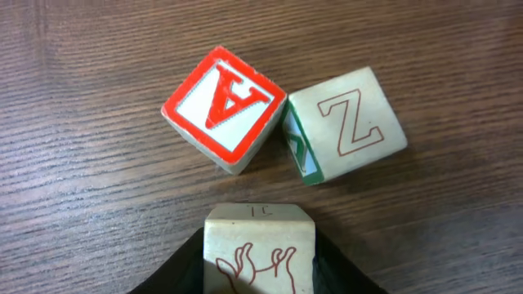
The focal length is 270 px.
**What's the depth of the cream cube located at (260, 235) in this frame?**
7.4 cm.

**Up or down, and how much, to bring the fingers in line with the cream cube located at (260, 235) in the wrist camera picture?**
Up: 1.8 cm.

